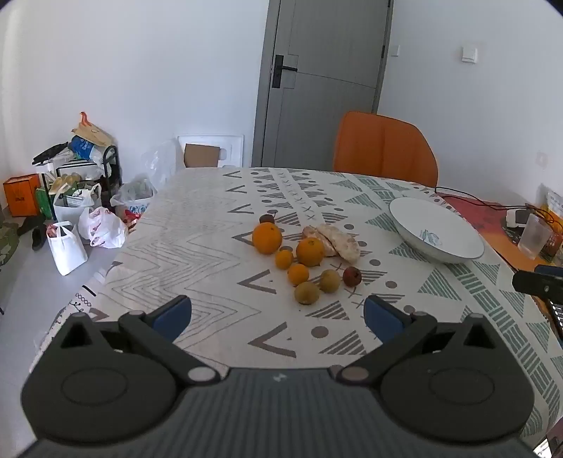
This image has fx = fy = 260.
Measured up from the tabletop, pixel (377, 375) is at 163mm.
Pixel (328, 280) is 16mm above the tabletop.
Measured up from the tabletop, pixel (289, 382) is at 162mm.
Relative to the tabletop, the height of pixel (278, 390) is 163mm.
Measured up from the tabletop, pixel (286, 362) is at 0mm.
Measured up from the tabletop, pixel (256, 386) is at 162mm.
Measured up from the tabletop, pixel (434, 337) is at 155mm.
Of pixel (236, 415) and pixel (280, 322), pixel (236, 415) is higher.
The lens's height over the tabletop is 222mm.
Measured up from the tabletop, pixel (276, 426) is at 167mm.
